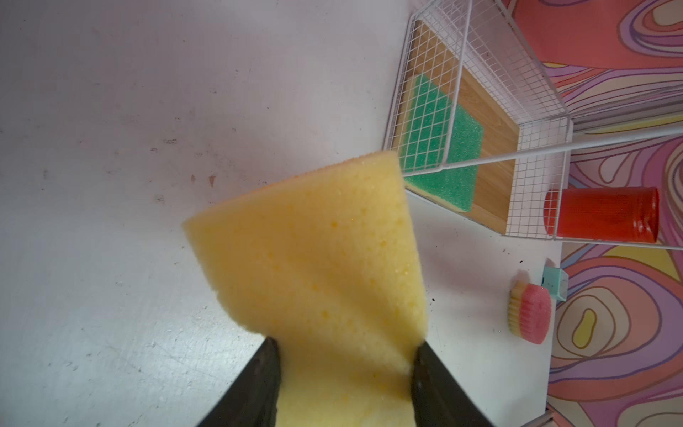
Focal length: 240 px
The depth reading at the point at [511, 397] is 18.4 inches.
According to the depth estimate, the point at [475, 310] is 15.3 inches from the camera.
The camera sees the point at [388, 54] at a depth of 11.0 inches.
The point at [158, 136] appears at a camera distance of 6.5 inches.
